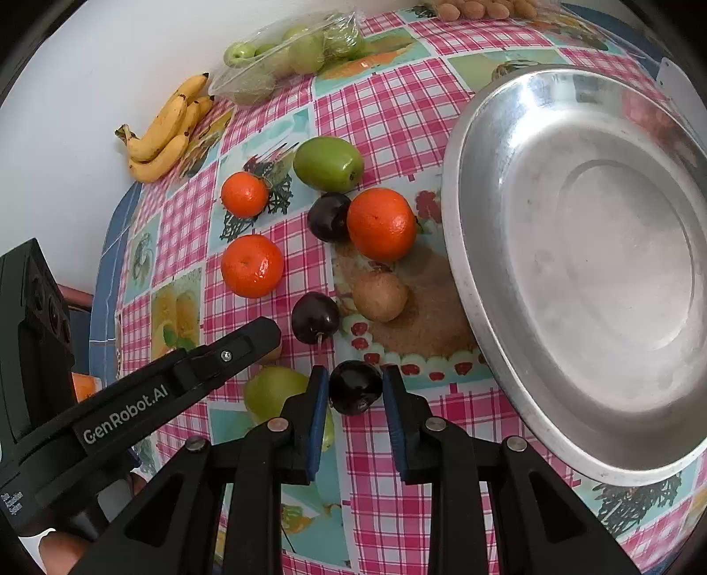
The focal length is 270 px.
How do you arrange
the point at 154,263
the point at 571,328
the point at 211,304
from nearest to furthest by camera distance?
the point at 571,328 → the point at 211,304 → the point at 154,263

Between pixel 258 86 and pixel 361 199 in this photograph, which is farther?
pixel 258 86

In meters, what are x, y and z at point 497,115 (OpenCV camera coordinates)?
(0.079, -0.103, 0.106)

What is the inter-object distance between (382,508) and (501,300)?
0.13m

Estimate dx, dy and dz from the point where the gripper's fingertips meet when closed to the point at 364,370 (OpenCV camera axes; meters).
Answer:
(0.005, -0.005, -0.003)

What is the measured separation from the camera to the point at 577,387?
91 mm

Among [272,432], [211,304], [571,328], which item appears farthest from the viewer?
[211,304]

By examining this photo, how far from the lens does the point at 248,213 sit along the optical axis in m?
0.18

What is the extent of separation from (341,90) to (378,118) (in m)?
0.07

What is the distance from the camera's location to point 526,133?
0.372ft

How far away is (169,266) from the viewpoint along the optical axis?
25.4 cm

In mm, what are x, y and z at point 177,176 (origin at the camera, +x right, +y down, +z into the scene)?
(-251, -184, 299)

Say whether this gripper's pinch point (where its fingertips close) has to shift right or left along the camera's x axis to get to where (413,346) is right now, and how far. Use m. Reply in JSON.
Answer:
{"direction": "right", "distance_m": 0.030}

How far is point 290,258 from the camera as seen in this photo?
17.7 centimetres

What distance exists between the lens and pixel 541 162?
11.4cm

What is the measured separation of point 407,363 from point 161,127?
0.45m

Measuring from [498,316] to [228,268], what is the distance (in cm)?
14.6

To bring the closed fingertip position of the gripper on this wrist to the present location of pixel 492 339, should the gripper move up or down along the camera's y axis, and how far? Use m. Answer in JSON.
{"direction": "up", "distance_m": 0.024}

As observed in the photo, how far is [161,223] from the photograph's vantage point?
288 mm

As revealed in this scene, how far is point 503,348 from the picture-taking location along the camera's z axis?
0.09 meters

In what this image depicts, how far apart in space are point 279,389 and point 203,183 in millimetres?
257

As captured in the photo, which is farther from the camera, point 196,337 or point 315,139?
point 196,337

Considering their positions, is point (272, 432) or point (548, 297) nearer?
point (272, 432)

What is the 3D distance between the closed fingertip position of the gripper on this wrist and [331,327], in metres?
0.03

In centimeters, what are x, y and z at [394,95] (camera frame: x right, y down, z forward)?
(3.3, -16.4, 16.5)

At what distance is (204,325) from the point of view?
20.6cm

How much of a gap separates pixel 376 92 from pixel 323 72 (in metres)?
0.09
